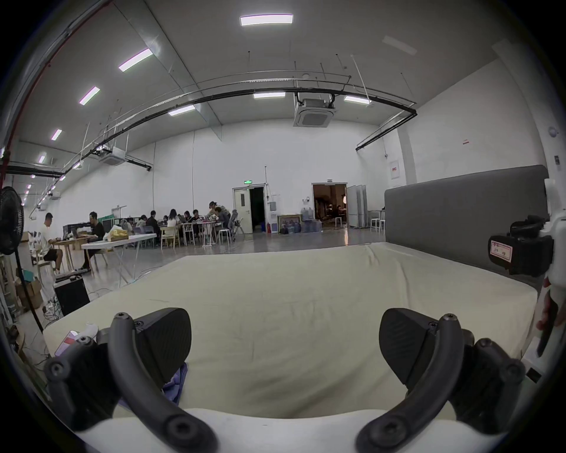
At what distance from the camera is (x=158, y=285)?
72.2 cm

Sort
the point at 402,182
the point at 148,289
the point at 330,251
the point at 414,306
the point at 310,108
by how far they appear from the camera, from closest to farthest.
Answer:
the point at 414,306
the point at 148,289
the point at 330,251
the point at 310,108
the point at 402,182

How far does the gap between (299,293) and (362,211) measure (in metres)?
6.775

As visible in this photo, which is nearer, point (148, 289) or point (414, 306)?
point (414, 306)

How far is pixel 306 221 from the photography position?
22.057 feet

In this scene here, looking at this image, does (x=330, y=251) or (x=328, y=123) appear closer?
(x=330, y=251)

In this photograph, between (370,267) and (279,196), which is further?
(279,196)

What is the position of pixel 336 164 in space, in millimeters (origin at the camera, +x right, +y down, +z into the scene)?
(2494, -2949, 7269)

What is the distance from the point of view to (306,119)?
3.854 metres

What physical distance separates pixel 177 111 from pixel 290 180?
221.23 inches

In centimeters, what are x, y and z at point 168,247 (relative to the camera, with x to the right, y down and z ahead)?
(-385.7, 68.2, 479.9)

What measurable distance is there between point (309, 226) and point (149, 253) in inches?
226.78

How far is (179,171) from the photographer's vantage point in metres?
6.837

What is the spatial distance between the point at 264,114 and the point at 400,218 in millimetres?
7391

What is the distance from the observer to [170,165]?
6.765 meters

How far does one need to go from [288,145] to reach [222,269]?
726.5cm

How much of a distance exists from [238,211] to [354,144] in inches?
256.27

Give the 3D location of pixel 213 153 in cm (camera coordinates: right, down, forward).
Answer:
(-322.4, -342.2, 687.9)

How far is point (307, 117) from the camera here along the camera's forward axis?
376.8cm

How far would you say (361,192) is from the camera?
6.427 m

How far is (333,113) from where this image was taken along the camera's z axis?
11.842 ft

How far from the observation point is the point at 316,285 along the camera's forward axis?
734 millimetres

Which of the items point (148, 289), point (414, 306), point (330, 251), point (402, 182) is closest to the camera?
point (414, 306)
